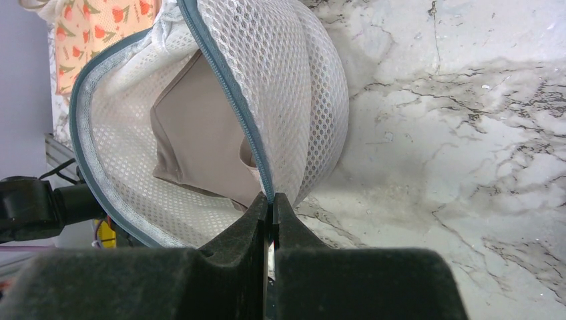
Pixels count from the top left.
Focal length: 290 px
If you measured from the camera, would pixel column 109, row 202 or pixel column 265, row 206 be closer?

pixel column 265, row 206

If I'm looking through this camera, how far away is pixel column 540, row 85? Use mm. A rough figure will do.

154 millimetres

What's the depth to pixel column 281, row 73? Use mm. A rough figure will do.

133 millimetres

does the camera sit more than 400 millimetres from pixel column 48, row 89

yep

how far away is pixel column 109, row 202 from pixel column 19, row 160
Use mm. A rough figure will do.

627 millimetres

